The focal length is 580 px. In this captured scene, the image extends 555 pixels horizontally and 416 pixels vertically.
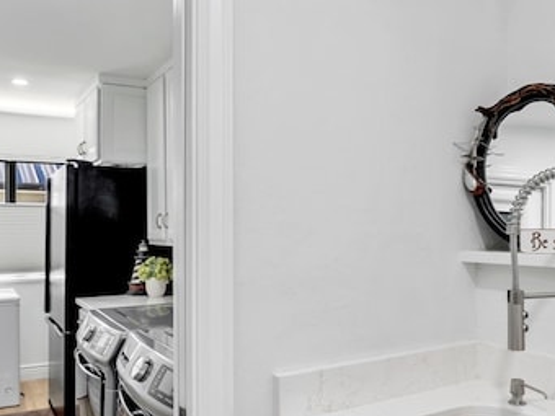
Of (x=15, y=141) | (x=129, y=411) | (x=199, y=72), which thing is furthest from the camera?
(x=15, y=141)

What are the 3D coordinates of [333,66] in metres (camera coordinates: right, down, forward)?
(0.13, -0.33, 1.35)

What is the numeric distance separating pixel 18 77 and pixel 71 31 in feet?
3.52

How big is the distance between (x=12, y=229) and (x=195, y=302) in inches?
176

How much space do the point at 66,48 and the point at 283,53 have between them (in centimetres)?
234

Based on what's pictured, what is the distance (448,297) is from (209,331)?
2.33ft

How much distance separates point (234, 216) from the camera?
1.20 metres

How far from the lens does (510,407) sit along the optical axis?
1.35 meters

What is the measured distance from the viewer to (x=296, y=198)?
1288 millimetres

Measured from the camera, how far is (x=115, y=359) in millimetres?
2008

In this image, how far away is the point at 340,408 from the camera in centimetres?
131

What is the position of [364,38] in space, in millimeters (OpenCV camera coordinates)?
(210, -406, 1396)

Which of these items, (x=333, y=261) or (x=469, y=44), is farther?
(x=469, y=44)

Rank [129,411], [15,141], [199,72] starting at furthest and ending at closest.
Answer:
[15,141] → [129,411] → [199,72]

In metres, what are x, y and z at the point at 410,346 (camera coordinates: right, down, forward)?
(0.34, 0.35, 1.47)

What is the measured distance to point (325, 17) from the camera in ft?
4.39

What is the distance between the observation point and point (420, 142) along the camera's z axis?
1.49m

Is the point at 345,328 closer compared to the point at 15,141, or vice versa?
the point at 345,328

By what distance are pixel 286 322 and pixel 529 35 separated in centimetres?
105

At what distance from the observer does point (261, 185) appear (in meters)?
1.24

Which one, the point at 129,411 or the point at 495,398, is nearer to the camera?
the point at 495,398

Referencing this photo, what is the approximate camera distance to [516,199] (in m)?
1.34

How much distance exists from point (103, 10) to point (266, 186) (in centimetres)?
186
